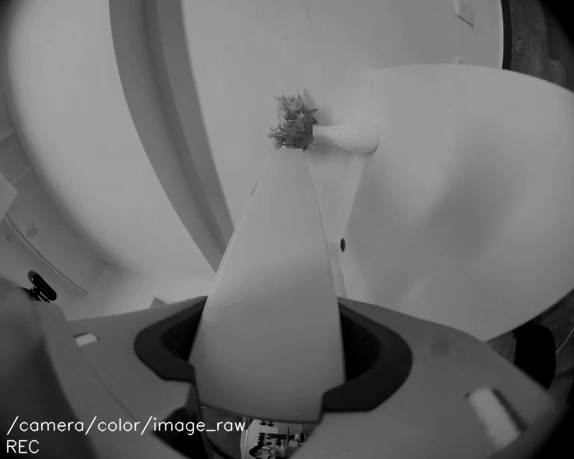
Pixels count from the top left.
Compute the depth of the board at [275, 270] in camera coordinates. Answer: 4.1 in
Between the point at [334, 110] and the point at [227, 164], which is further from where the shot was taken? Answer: the point at [227, 164]
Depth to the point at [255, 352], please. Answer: 2.6 in
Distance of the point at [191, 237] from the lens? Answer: 25.9 in
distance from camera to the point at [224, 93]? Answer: 14.8 in
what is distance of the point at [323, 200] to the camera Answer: 27.4 in
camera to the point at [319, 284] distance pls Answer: 4.0 in
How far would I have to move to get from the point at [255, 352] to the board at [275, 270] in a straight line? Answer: 2.0 in
